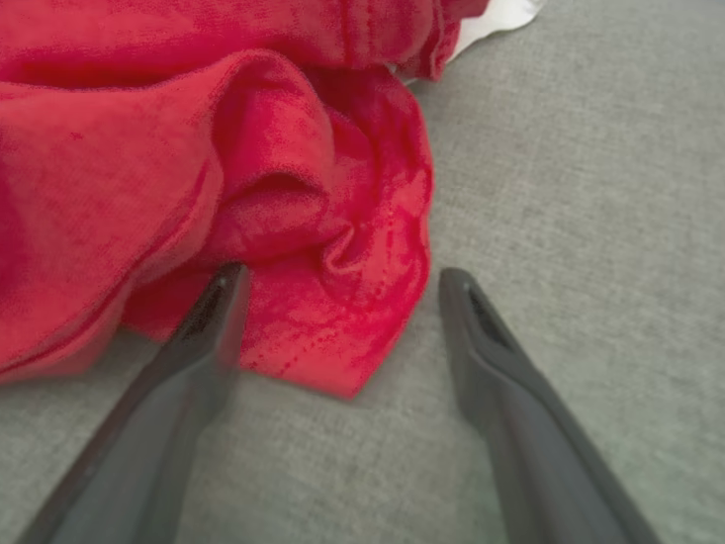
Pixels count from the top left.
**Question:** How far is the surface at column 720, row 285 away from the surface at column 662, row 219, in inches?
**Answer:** 0.8 inches.

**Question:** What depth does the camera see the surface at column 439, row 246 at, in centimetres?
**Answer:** 11.1 centimetres.

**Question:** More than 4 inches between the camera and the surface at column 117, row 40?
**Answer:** No.

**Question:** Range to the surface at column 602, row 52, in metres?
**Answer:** 0.166 metres.

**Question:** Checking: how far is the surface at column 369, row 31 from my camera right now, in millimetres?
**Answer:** 87 millimetres.

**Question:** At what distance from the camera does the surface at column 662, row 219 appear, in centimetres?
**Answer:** 11.9 centimetres.

